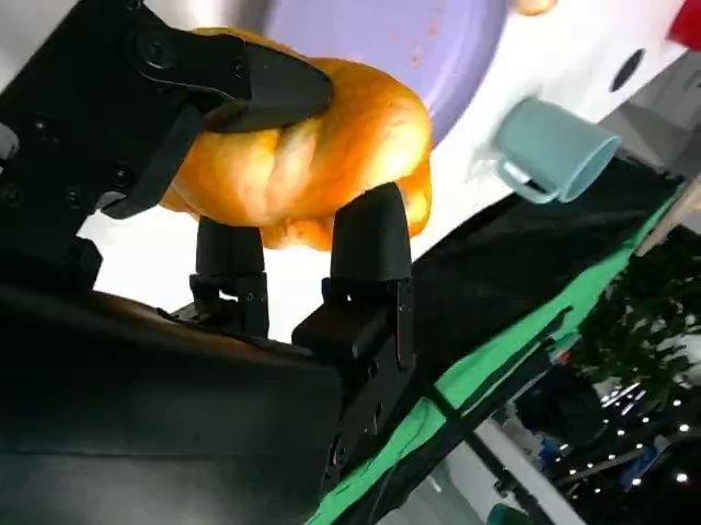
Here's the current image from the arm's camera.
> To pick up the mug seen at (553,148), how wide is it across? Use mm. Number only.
111
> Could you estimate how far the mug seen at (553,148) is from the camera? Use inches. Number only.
15.9
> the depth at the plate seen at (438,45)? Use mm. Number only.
291
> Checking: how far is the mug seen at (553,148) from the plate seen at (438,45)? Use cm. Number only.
17.7
